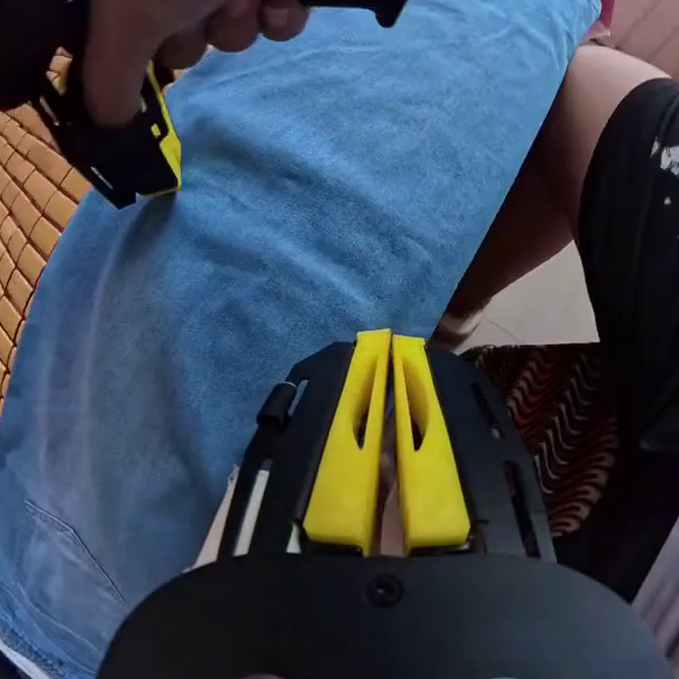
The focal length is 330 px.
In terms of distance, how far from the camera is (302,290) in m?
0.153

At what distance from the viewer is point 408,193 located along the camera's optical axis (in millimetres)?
156

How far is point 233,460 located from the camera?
0.147m

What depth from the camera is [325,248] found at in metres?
0.154

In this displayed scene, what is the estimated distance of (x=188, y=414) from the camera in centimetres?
15.0

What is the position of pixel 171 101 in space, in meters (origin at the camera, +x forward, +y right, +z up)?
(0.173, -0.120, 0.155)

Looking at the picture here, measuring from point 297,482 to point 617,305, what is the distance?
205 mm

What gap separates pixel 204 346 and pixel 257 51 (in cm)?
19.6

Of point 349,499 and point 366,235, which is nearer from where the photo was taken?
point 349,499

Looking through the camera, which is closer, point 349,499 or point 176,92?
point 349,499

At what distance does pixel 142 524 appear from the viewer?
0.143 m

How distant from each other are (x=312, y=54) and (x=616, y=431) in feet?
1.043

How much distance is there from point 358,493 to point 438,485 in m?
0.018

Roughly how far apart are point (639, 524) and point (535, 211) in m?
0.304

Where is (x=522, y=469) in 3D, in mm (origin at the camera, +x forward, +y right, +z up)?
(66, 42, -32)

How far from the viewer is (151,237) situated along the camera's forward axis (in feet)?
0.531

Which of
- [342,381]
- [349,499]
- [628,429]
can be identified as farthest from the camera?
[628,429]

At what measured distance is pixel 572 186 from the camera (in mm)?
196

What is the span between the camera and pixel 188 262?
15.8cm

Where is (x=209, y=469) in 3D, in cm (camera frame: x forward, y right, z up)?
(14.7, -6.4, -6.2)

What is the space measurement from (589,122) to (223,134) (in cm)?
25.5

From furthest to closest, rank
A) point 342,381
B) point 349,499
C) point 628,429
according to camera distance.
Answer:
1. point 628,429
2. point 342,381
3. point 349,499

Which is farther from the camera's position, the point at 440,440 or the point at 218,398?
the point at 218,398
